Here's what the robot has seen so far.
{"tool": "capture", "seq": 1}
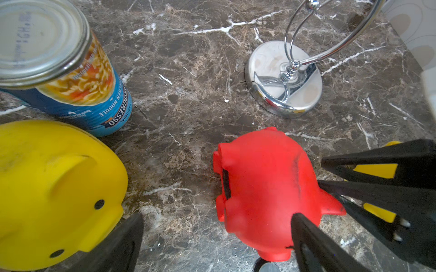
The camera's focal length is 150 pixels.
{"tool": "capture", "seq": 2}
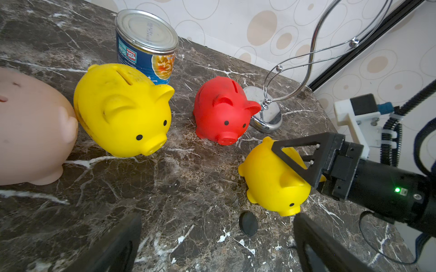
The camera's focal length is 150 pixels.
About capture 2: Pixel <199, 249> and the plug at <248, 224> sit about 0.089 m from each other.
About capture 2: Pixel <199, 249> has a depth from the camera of 0.213 m.
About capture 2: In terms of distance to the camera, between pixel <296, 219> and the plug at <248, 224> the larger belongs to the plug at <248, 224>.
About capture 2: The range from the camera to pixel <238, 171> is 0.295 m.
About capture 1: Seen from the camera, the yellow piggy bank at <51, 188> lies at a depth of 0.095 m.
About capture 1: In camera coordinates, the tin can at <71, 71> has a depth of 0.116 m.
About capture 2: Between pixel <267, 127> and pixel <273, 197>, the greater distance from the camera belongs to pixel <267, 127>.
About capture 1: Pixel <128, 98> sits 0.211 m from the camera.
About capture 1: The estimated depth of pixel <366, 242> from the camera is 0.228 m.
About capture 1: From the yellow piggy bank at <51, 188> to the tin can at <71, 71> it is 0.080 m.
